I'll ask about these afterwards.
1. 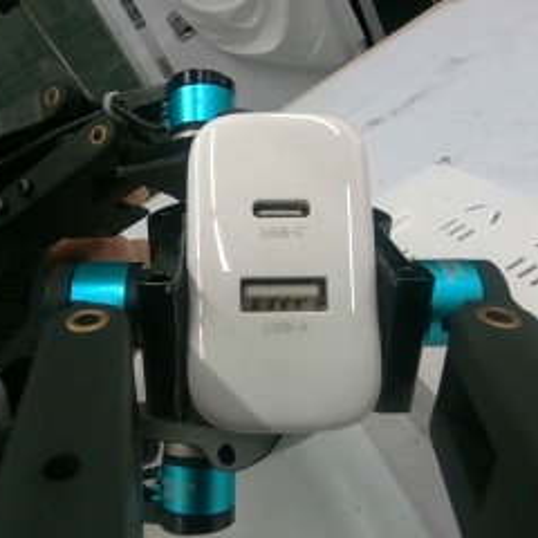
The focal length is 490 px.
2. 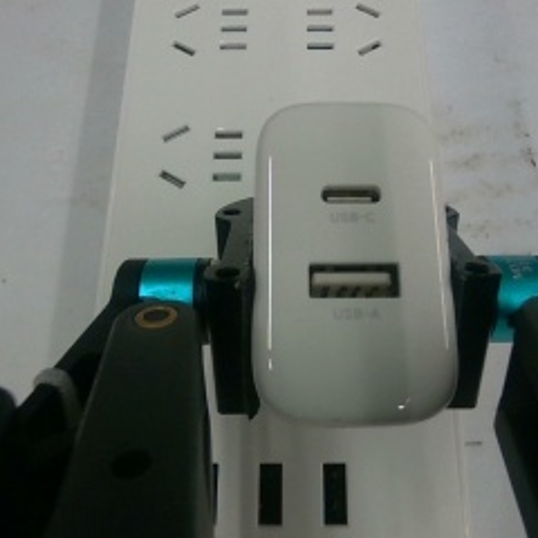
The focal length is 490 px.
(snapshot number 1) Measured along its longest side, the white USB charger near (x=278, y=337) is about 55 millimeters.
